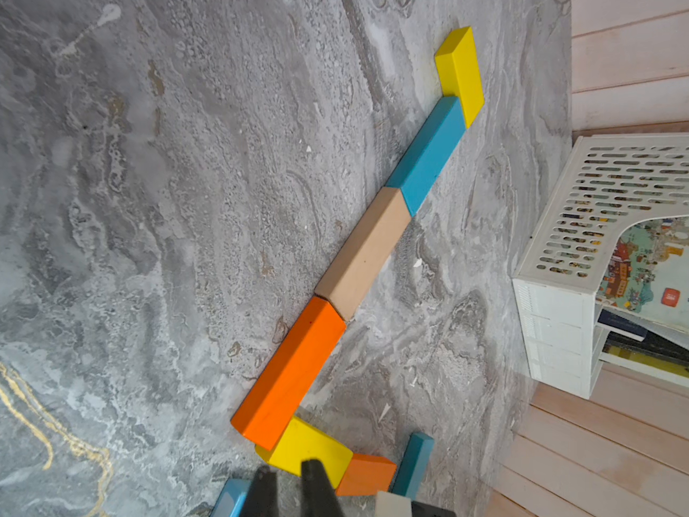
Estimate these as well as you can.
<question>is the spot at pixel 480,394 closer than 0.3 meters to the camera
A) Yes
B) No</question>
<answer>B</answer>
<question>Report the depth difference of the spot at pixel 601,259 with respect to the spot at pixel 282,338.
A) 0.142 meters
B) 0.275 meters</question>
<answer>B</answer>
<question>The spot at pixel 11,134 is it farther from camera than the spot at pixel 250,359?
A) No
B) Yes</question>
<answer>A</answer>
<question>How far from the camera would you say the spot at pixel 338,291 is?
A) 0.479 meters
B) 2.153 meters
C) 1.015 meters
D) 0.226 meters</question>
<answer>D</answer>
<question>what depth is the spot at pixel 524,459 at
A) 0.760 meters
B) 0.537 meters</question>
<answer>A</answer>
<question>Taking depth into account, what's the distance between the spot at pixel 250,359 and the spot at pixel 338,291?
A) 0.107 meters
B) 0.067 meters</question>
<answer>B</answer>
